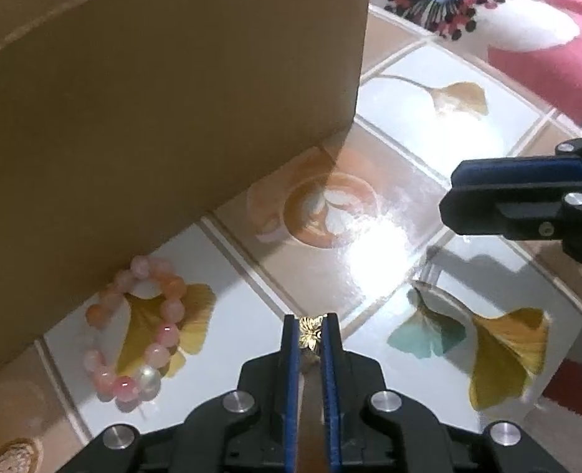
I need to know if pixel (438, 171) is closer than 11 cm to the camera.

No

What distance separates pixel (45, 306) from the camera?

13.2 cm

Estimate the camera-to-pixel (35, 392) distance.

12.7 cm

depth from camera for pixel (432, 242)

16.1 cm

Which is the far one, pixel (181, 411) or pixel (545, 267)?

Pixel (545, 267)

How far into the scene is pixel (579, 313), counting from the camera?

13.8 cm

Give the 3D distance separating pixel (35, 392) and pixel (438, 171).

21.7 cm

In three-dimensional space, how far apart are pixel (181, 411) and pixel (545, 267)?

16.9 cm

